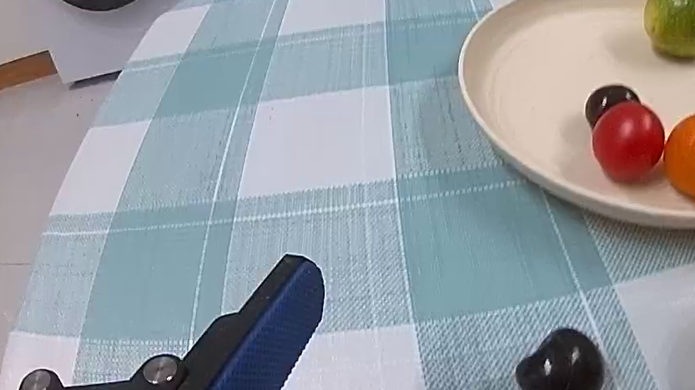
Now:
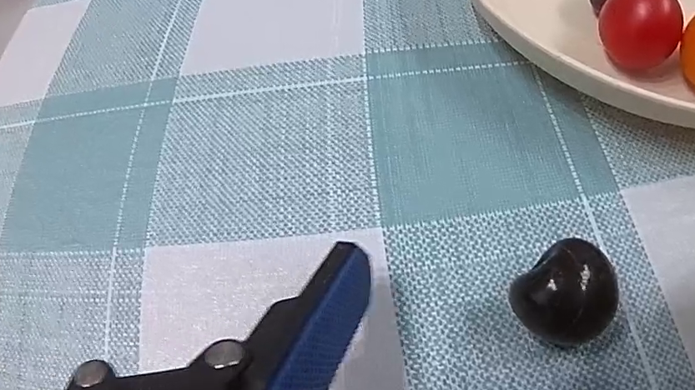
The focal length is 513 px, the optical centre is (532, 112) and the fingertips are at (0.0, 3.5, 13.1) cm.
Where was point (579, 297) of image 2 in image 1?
[567, 372]
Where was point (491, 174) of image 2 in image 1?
[503, 278]
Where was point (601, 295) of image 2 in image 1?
[588, 371]
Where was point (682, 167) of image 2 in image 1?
[669, 261]
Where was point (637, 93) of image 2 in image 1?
[623, 206]
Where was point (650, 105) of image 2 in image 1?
[636, 214]
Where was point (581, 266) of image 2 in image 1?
[570, 349]
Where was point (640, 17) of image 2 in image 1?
[625, 135]
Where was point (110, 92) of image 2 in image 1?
[176, 210]
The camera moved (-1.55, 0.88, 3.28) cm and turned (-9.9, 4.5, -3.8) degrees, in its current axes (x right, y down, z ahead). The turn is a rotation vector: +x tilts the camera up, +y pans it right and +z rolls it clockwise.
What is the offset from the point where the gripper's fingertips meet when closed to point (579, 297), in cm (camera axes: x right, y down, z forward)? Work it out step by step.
In image 1: (567, 372)
Lens distortion: significant, but it mostly cancels in the depth
Without the rotation = (567, 372) rotated by (9.9, -4.5, 3.8) degrees = (512, 269)
Shift in x = 512 - 579 = -67 px
Pixels from centre = 512 - 532 = -20 px
Depth = (focal length * move right - pixels from centre * move ahead) / shift = (513 * (-1.55) - (-20) * 3.28) / (-67) = (-795.15 - (-65.6)) / (-67) = -729.55 / (-67) = 10.9 cm
Right of the camera ~ 1.0 cm
Down from the camera ~ 4.1 cm
Offset = (right, down, depth) - fingertips = (1.0, 4.1, 10.9) - (0.0, 3.5, 13.1) = (1.0, 0.6, -2.2) cm
Between the fingers? yes
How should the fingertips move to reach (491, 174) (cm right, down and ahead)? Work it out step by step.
In image 1: (503, 278)
Lens distortion: small
Without the rotation = (503, 278) rotated by (9.9, -4.5, 3.8) degrees = (456, 182)
Shift in x = 456 - 491 = -35 px
Pixels from centre = 456 - 532 = -76 px
Depth = (focal length * move right - pixels from centre * move ahead) / shift = (513 * (-1.55) - (-76) * 3.28) / (-35) = (-795.15 - (-249.28)) / (-35) = -545.87 / (-35) = 15.6 cm
Right of the camera = (x - centre x) * depth / focal length = (491 - 532) * 15.6 / 513 = -1.2 cm
Down from the camera = (y - centre y) * depth / focal length = (174 - 112) * 15.6 / 513 = 1.9 cm
Offset = (right, down, depth) - fingertips = (-1.2, 1.9, 15.6) - (0.0, 3.5, 13.1) = (-1.2, -1.6, 2.5) cm
Between the fingers? no
